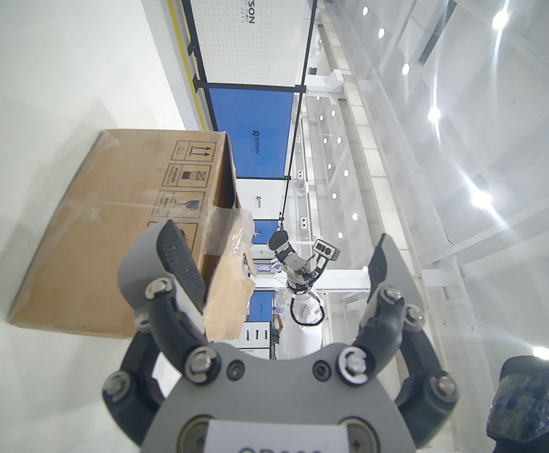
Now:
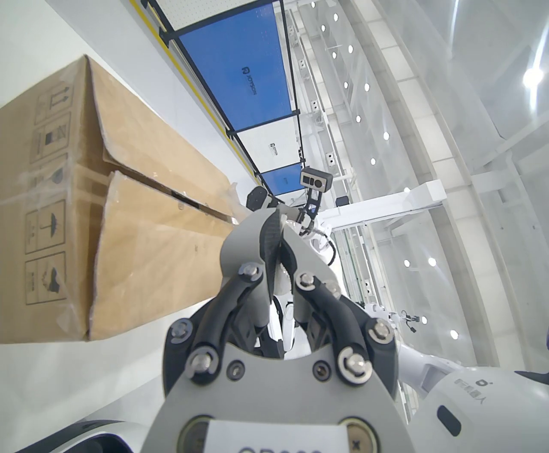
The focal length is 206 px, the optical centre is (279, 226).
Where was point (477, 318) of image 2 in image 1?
hidden
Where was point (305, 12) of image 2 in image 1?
[310, 101]
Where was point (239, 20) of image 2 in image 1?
[263, 94]
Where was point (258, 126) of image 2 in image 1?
[250, 179]
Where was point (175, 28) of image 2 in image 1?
[208, 80]
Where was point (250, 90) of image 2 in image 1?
[253, 148]
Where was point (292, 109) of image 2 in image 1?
[285, 174]
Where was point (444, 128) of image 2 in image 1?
[403, 223]
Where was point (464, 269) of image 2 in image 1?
hidden
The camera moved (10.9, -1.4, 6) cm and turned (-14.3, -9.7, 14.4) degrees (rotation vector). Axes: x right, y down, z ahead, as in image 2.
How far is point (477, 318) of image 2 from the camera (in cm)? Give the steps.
Match in image 1: hidden, so can't triangulate
Depth by eye ≈ 417.2 cm
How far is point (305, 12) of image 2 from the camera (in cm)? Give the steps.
Match in image 1: (310, 101)
Lens distortion: too large to triangulate
Depth by eye ≈ 610.5 cm
